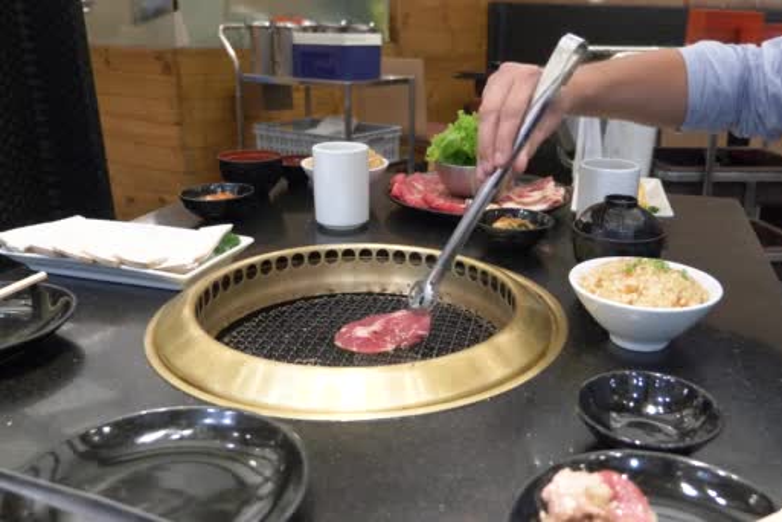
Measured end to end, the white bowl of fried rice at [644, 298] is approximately 121 millimeters.
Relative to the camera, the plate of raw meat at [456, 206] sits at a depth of 1195 millimeters.
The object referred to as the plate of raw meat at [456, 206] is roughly 225 millimeters long.
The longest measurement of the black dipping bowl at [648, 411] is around 104 millimeters.
